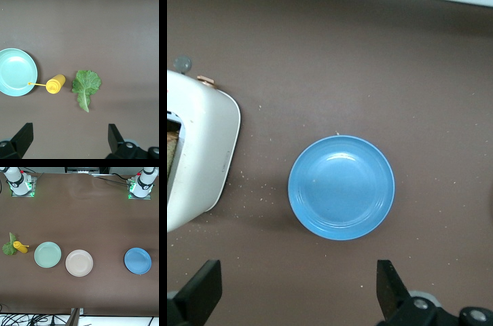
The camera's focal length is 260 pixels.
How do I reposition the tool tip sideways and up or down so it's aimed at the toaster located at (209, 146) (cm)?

14.0 cm left, 7.2 cm up

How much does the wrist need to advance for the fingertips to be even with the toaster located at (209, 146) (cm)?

21.1 cm

